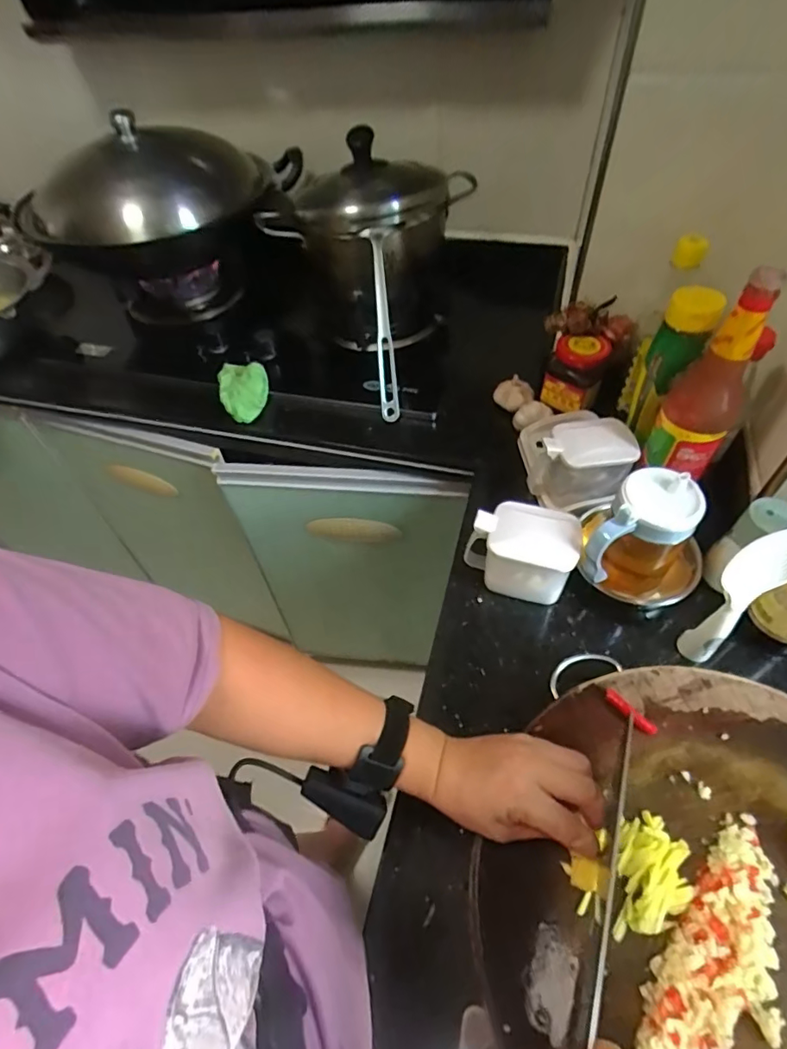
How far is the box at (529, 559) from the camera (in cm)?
57.1
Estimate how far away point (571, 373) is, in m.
0.690
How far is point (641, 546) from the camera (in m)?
0.488
